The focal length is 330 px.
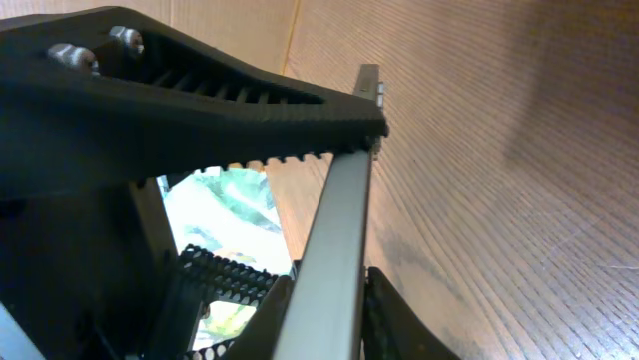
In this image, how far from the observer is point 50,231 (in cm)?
7.8

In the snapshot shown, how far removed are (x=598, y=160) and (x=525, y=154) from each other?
35 mm

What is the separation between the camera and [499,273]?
188mm

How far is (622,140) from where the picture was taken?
0.139m

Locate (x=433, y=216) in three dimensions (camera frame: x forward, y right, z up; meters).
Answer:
(0.242, 0.088, -0.028)

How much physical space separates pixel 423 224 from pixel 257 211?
700 mm

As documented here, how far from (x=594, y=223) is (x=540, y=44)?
0.319 ft

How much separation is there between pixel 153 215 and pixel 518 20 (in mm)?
218

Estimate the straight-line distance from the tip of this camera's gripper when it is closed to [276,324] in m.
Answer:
0.029

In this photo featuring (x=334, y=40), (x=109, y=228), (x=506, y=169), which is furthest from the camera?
(x=334, y=40)

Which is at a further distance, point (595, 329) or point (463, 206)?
point (463, 206)

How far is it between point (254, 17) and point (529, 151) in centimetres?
55.3

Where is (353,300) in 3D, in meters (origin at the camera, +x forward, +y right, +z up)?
(0.064, 0.007, -0.024)

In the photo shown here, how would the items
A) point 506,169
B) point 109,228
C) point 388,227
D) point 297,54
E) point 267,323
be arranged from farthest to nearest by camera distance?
1. point 297,54
2. point 388,227
3. point 506,169
4. point 109,228
5. point 267,323

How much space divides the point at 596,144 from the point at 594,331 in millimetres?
84

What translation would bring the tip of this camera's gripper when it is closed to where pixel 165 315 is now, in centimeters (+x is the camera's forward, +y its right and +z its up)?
(3.2, -5.9, -1.9)

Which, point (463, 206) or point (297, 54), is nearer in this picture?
point (463, 206)

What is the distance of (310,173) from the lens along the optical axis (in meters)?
0.493

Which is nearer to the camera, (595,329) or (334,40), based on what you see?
(595,329)

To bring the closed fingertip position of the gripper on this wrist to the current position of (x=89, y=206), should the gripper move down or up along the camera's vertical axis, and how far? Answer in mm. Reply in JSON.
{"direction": "up", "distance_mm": 27}

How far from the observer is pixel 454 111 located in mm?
229

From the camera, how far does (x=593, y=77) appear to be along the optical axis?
150 millimetres

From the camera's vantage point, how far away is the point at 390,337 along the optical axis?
0.064m

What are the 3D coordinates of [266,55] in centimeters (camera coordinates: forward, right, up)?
(63.6, -9.9, 24.2)

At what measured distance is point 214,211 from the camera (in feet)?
2.841

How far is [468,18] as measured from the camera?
0.222 m

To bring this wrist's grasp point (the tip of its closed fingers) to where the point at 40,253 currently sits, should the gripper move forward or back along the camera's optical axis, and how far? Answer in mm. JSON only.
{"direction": "back", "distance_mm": 20}
